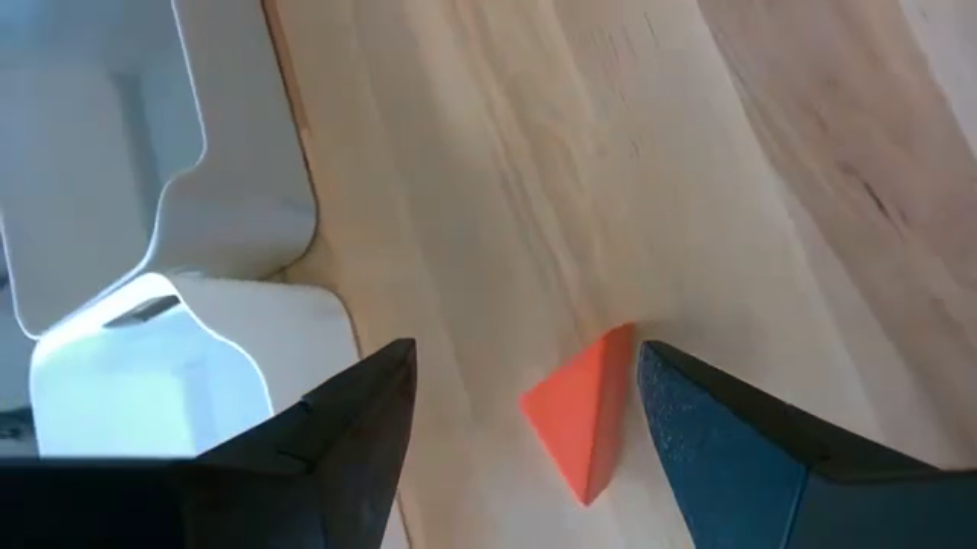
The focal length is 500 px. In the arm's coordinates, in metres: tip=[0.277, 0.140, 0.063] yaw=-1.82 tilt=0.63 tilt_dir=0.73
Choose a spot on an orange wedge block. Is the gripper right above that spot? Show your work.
Orange wedge block: at (585, 412)
Spot straight below the gripper: (606, 340)
Gap right in the image ≈ -0.007 m
Gap up in the image ≈ -0.022 m
Image right, in the arm's axes = (cos(yaw), sin(yaw)) = (cos(-1.82), sin(-1.82)) = (-0.247, -0.969)
Image up, in the arm's axes = (-sin(yaw), cos(yaw)) = (0.969, -0.247)
Move = gap right · image right + gap up · image up = -0.007 · (-0.247, -0.969) + (-0.022) · (0.969, -0.247) = (-0.020, 0.012) m
Goal = tip + move = (0.277, 0.140) + (-0.020, 0.012) = (0.257, 0.152) m
Distance to move = √((-0.020)² + 0.012²) = 0.023 m
Lined up (within 0.02 m)? 0.023 ≥ 0.02, so no
